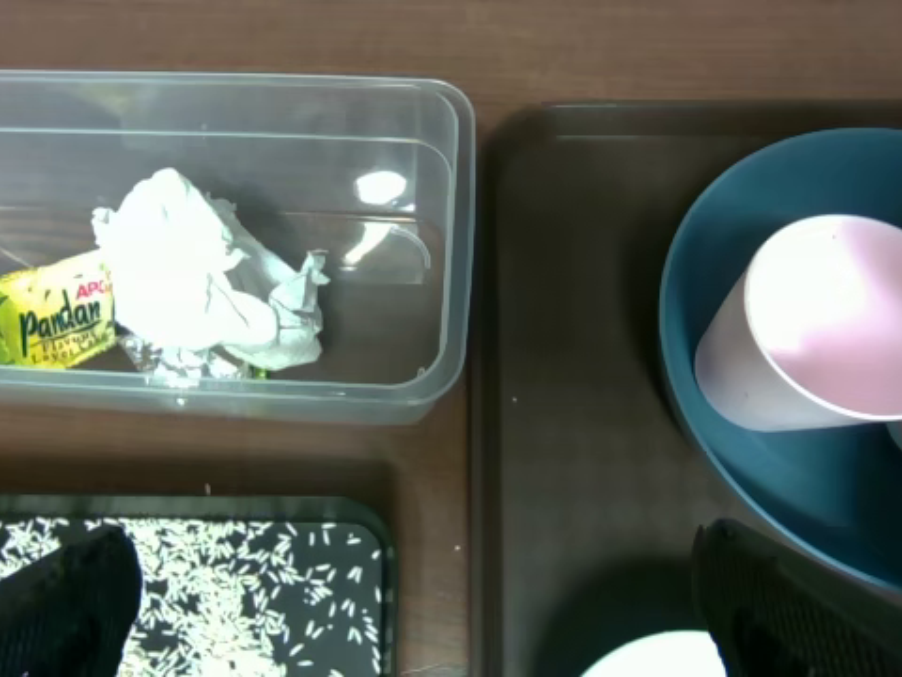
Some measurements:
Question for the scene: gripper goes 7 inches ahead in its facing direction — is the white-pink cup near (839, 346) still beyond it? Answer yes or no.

No

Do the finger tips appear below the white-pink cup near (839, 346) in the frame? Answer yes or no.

Yes

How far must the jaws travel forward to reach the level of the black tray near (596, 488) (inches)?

About 6.0 inches

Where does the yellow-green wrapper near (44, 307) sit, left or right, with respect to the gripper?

Left

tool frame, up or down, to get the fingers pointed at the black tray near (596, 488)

Down

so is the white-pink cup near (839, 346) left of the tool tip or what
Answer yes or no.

No

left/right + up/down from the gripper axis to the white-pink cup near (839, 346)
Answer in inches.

6.4 inches to the right / 1.3 inches down

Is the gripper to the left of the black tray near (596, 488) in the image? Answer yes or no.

Yes

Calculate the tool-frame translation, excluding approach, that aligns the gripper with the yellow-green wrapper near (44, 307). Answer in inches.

7.3 inches to the left / 1.9 inches down

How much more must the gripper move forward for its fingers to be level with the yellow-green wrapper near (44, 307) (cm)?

About 21.2 centimetres

